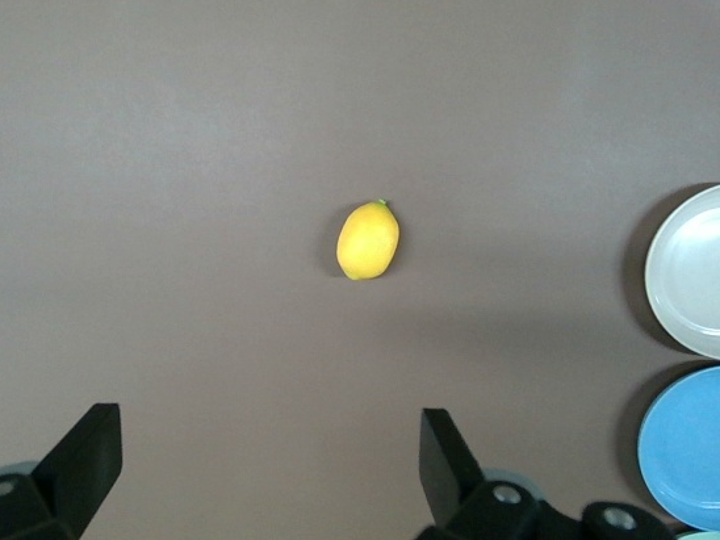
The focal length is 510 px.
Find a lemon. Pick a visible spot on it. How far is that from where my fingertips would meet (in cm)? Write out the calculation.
Where the fingertips would meet: at (271, 433), depth: about 16.4 cm
Lemon: at (368, 241), depth: about 54.0 cm
Ahead = object depth - fingertip depth = 54.0 - 16.4 = 37.6 cm
Right of the fingertips: about 7.9 cm
Down from the fingertips: about -6.2 cm
Total distance = sqrt(ahead^2 + right^2 + down^2) = sqrt(37.6^2 + 7.9^2 + (-6.2)^2) = 38.9 cm
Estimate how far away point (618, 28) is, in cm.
55.4
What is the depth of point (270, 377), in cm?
61.7
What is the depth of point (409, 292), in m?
0.60
